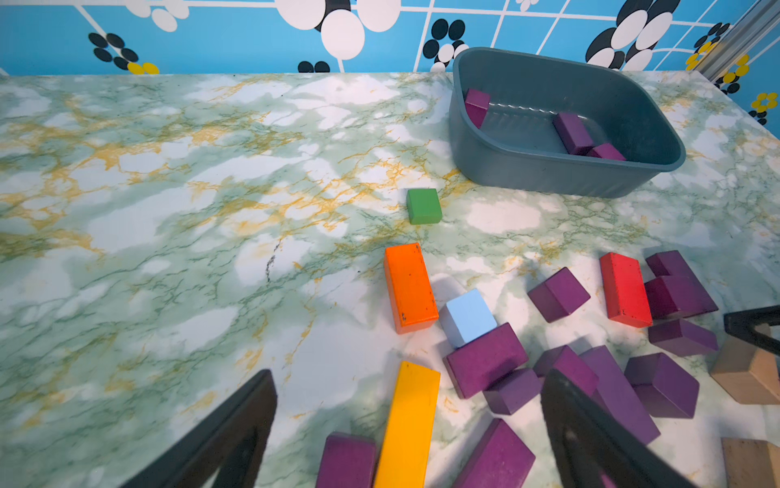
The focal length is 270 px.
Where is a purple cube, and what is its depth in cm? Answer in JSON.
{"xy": [664, 385], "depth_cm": 19.9}
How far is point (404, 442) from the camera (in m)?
0.17
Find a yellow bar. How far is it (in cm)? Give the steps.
Position in the image: (412, 409)
Edge pixels: (387, 424), (431, 433)
Size in pixels = sqrt((431 - 387)**2 + (433 - 424)**2) = 45 px
Physical size ~ 2.9 cm
Distance from the camera = focal length * physical size / size in pixels = 270 * 2.9 / 45 = 17.4 cm
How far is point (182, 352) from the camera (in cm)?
19.0
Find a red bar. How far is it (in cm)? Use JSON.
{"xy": [621, 273], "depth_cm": 25.9}
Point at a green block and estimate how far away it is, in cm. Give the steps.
Position in the image: (423, 207)
Edge pixels: (422, 188), (425, 223)
Size in pixels = sqrt((425 - 422)**2 + (223 - 188)**2) = 35 px
Physical size ~ 3.3 cm
Distance from the camera = focal length * physical size / size in pixels = 270 * 3.3 / 35 = 25.5 cm
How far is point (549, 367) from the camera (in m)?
0.20
